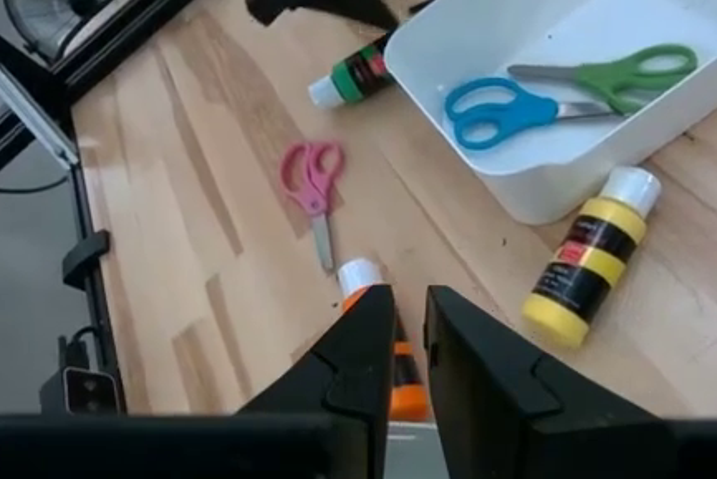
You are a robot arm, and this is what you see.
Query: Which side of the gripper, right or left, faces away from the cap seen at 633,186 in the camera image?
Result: left
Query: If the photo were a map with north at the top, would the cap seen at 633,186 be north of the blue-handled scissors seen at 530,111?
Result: no
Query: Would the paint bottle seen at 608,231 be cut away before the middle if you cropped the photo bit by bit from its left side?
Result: no
